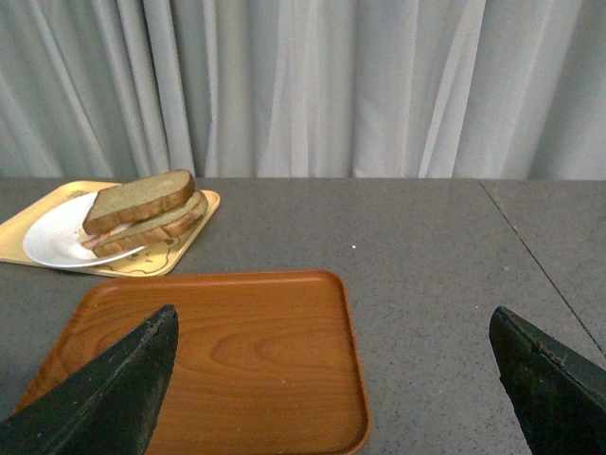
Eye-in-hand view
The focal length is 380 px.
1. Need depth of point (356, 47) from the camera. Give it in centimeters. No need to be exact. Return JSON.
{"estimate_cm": 59}
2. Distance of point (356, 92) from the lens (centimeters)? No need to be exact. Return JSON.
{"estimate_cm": 62}
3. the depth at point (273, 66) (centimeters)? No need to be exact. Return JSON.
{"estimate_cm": 58}
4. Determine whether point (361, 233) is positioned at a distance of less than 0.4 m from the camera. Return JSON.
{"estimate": false}
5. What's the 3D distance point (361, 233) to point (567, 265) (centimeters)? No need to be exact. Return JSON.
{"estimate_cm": 27}
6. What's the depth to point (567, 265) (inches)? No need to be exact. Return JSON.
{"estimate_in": 19}
